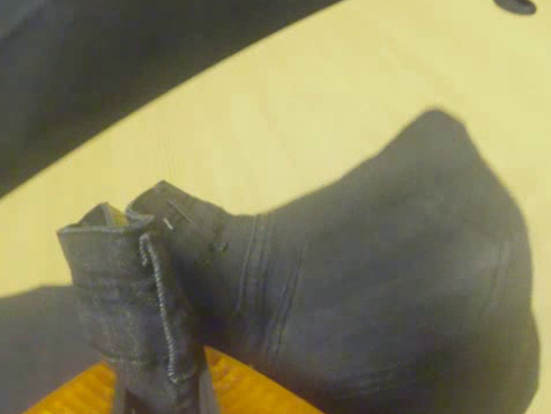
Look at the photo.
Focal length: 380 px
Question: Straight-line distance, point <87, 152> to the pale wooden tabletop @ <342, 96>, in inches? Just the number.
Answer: 13

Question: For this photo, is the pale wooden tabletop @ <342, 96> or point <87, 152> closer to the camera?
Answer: pale wooden tabletop @ <342, 96>

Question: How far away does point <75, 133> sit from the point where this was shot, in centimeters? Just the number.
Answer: 58

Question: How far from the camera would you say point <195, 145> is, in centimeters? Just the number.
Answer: 36

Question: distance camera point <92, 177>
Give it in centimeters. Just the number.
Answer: 40

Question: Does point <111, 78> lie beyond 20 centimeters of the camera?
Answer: yes

